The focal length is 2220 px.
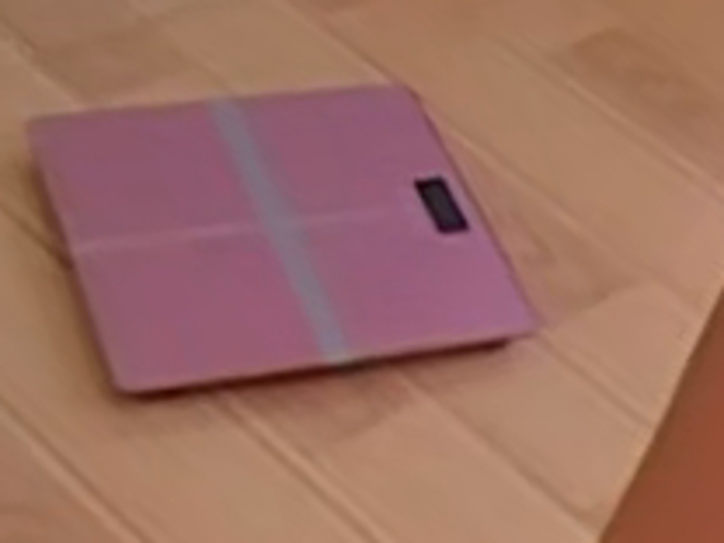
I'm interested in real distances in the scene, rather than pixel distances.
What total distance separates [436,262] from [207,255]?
14.6 cm

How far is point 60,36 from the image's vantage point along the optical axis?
1.59 m

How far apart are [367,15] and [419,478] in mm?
447

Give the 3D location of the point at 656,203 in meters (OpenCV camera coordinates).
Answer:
(0.218, -0.050, 1.638)

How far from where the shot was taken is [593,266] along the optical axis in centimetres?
142.8

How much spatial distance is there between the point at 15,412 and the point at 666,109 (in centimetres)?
57.1

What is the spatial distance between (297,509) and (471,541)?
3.87 inches

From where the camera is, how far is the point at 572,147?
1615mm

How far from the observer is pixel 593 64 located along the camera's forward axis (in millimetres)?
1571

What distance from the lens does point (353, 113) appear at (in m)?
1.43

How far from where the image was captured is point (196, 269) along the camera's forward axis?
1355 mm

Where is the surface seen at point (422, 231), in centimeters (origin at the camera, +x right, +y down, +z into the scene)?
(3.8, -2.5, 139.2)

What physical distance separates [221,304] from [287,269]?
0.151ft

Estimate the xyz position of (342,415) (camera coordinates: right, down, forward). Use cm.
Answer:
(-1.1, 8.2, 126.4)

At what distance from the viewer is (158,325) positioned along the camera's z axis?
1377 millimetres

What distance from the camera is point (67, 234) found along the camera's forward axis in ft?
4.57

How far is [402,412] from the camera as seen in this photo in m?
1.27
